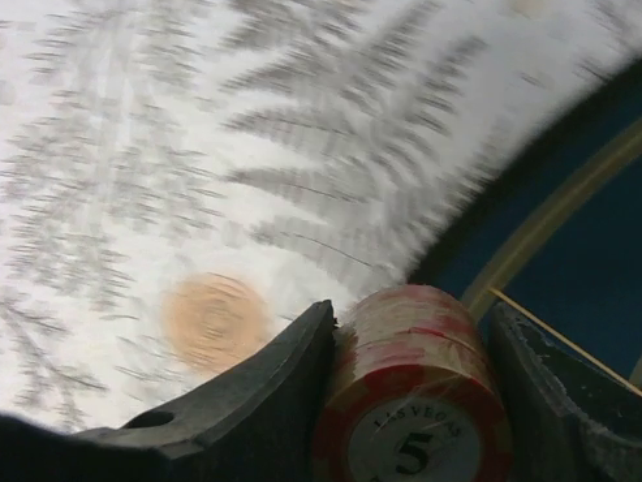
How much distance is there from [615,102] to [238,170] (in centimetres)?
13.3

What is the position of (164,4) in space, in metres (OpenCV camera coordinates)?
(-0.050, -0.078, 0.196)

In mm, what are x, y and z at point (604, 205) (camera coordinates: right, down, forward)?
(100, -13, 187)

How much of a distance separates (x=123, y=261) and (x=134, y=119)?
52 mm

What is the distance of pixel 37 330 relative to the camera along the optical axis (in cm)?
23.1

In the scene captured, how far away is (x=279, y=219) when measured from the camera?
208mm

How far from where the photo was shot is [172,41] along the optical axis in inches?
7.80

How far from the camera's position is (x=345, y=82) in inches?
7.62

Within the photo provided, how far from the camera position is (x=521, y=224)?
192 millimetres

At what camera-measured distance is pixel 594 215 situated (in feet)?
0.617

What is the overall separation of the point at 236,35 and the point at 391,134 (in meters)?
0.061

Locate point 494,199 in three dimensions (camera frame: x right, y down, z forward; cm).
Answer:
(6.1, -1.5, 19.3)

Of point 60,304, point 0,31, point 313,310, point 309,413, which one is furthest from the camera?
point 60,304

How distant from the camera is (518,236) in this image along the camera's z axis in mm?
193

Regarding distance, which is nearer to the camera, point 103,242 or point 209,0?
point 209,0

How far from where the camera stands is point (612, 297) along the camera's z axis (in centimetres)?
19.4

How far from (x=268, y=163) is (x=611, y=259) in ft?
0.420

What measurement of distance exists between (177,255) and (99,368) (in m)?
0.056

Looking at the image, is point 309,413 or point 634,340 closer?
point 309,413

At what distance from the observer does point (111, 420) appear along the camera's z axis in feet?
0.775

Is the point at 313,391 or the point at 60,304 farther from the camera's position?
the point at 60,304

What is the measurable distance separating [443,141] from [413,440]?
0.115 m

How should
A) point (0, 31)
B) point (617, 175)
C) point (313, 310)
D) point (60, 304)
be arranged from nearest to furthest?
point (313, 310) → point (617, 175) → point (0, 31) → point (60, 304)
